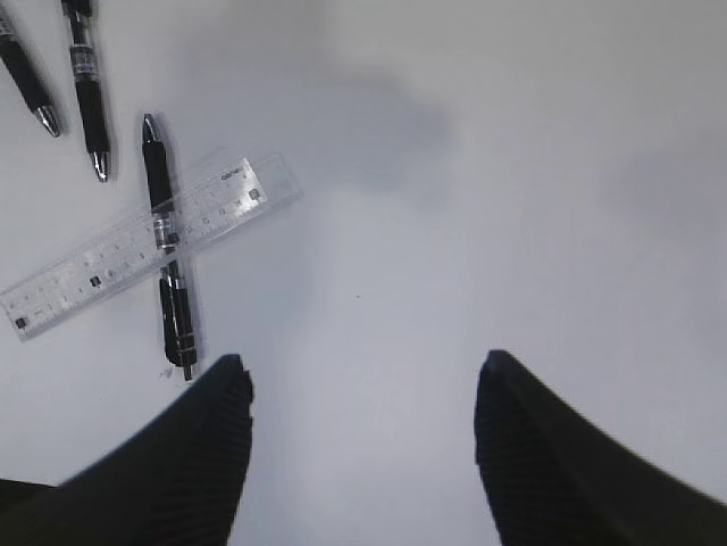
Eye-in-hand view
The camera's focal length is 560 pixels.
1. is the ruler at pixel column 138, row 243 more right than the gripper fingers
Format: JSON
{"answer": false}
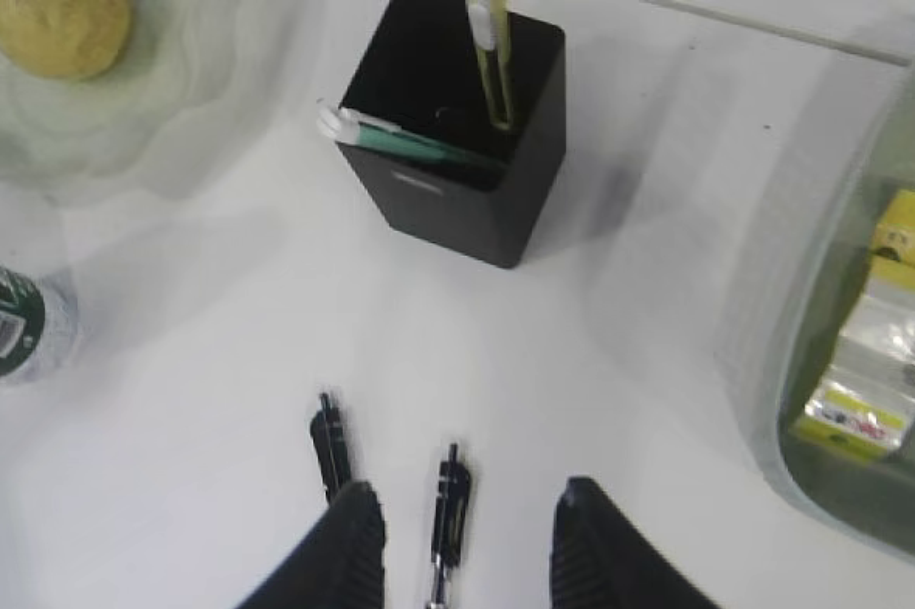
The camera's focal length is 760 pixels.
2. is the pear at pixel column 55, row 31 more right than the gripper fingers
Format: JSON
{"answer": false}
